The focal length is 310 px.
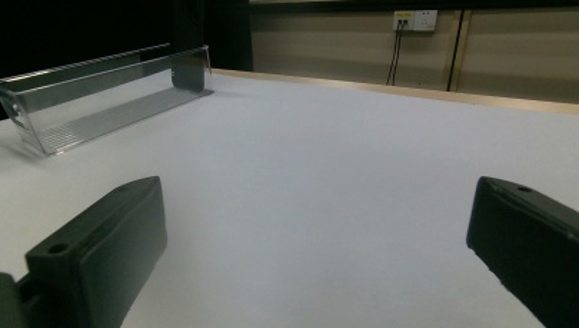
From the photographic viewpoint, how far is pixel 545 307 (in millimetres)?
68

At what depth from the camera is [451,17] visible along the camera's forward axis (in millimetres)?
1286

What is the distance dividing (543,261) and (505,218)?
12 mm

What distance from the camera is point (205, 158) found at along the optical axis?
1.042ft

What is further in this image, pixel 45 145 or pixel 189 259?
pixel 45 145

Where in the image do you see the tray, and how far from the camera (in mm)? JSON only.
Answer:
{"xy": [92, 102], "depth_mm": 362}

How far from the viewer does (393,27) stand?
1.394m

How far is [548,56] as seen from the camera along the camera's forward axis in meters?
1.211

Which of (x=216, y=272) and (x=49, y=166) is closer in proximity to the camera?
(x=216, y=272)

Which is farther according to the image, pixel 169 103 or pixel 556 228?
pixel 169 103

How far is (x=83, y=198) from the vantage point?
268mm

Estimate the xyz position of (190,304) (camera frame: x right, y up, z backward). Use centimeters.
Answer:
(-5.5, -7.9, -17.3)

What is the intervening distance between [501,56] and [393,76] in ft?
1.410

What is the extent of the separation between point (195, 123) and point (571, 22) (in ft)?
4.717

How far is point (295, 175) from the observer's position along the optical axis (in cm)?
27.8

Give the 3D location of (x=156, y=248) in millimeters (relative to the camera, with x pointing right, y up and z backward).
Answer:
(-37, -23, -85)

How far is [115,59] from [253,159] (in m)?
0.307

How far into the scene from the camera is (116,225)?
6.6 centimetres
